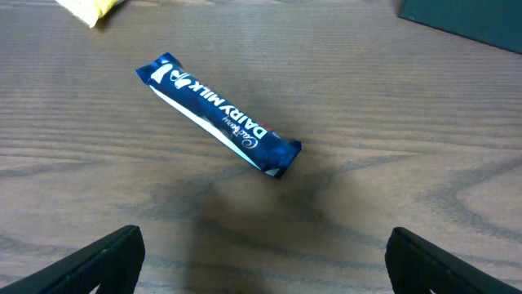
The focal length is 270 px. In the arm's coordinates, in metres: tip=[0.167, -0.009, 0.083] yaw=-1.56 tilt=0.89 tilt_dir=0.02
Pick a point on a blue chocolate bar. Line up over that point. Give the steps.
Blue chocolate bar: at (241, 133)
Going straight down, the gripper lands at: (260, 255)
Offset right in the image: about -0.015 m
Offset up in the image: about 0.081 m
Image right, in the arm's axes = (cos(yaw), sin(yaw)) = (cos(-1.56), sin(-1.56)) = (0.011, -1.000)
Image up, in the arm's axes = (-sin(yaw), cos(yaw)) = (1.000, 0.011)
Move = offset right * image right + offset up * image up = -0.015 * (0.011, -1.000) + 0.081 * (1.000, 0.011) = (0.081, 0.016) m
Goal = tip + move = (0.167, -0.009) + (0.081, 0.016) = (0.248, 0.007) m
Length of the move = sqrt(0.081^2 + 0.016^2) = 0.083 m
Lined up already (within 0.02 m)? 0.083 >= 0.02, so no
